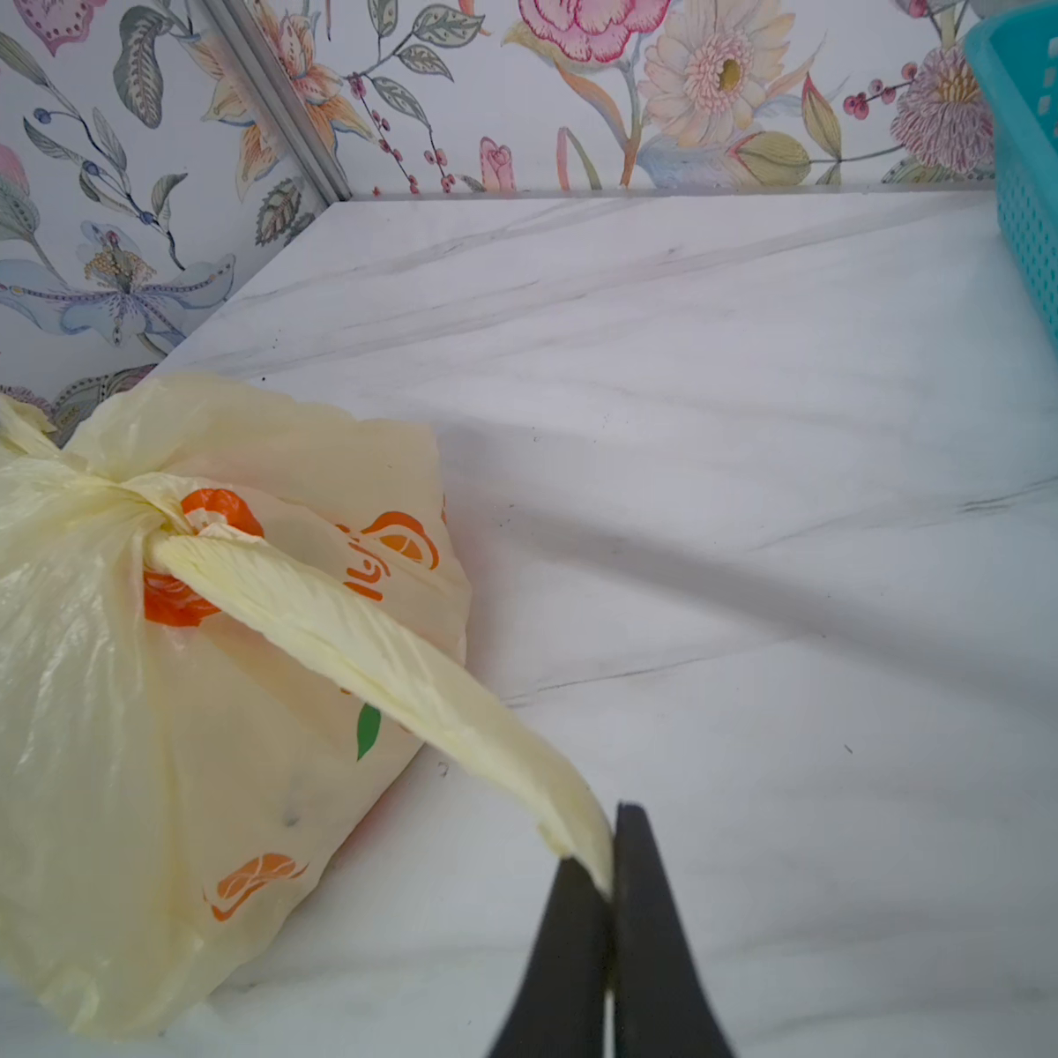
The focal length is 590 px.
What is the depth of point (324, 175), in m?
0.764
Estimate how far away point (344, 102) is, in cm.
68.7
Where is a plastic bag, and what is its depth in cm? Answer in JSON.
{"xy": [89, 747], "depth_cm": 18.3}
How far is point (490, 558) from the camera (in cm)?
34.7
